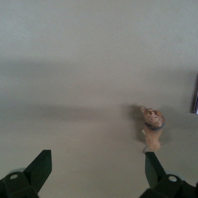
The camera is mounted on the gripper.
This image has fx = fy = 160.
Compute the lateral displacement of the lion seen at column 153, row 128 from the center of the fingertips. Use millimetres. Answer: 88 millimetres to the right.
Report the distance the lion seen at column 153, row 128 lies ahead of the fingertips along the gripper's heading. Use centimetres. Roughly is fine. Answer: 11 centimetres.
